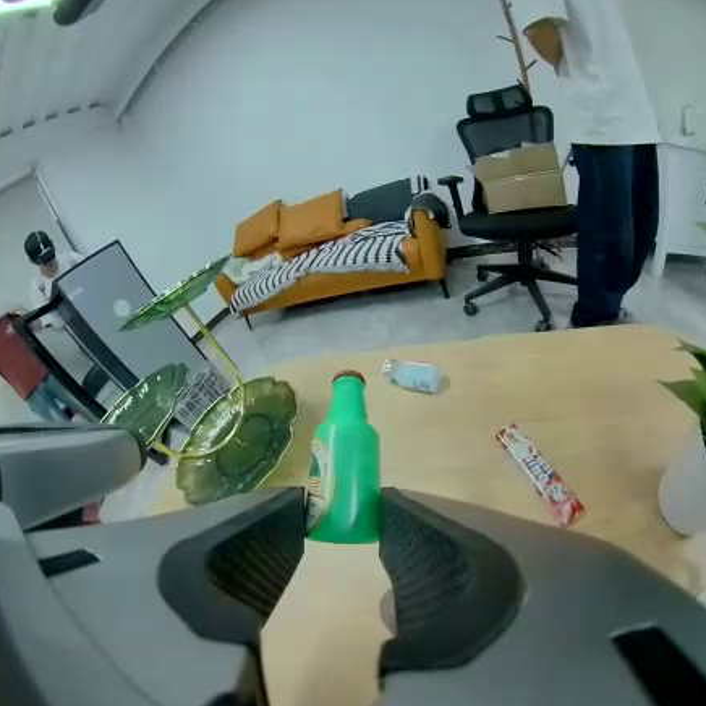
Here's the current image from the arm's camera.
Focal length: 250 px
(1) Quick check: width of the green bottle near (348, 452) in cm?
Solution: 2.8
